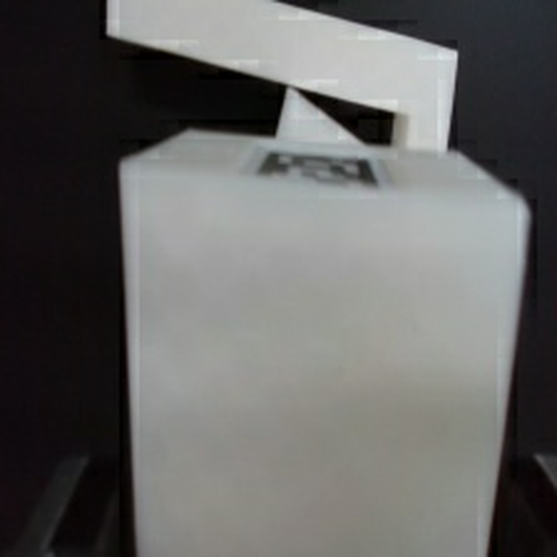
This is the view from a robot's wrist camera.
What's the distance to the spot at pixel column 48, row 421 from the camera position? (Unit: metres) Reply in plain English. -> The spot at pixel column 48, row 421 sits about 0.254 m away.
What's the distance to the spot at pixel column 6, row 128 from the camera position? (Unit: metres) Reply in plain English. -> The spot at pixel column 6, row 128 sits about 0.229 m away.
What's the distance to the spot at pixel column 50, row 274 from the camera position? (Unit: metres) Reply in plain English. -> The spot at pixel column 50, row 274 sits about 0.240 m away.
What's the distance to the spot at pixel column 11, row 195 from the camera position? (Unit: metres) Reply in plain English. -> The spot at pixel column 11, row 195 sits about 0.234 m away.
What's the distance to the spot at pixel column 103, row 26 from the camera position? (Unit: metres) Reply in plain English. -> The spot at pixel column 103, row 26 sits about 0.221 m away.
